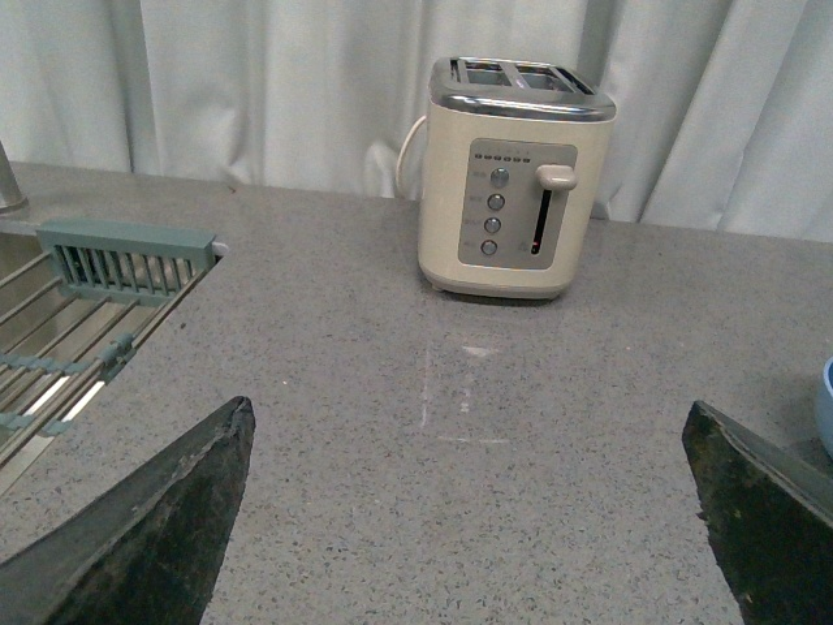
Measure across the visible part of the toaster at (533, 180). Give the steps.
True span ~ 14.5 cm
Edge pixels: (423, 172), (596, 185)
Span in pixels = sqrt((596 - 423)**2 + (185 - 172)**2) = 173 px
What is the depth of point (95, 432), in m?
0.34
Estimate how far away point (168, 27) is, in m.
0.61
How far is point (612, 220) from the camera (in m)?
0.70
